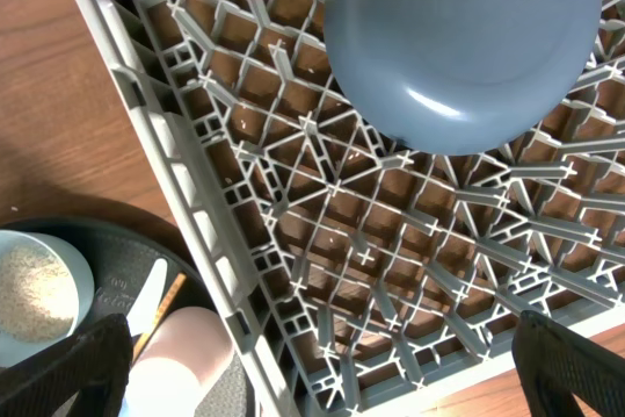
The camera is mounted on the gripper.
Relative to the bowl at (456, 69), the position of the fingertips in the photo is lower.
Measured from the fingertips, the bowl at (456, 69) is 0.212 m away.
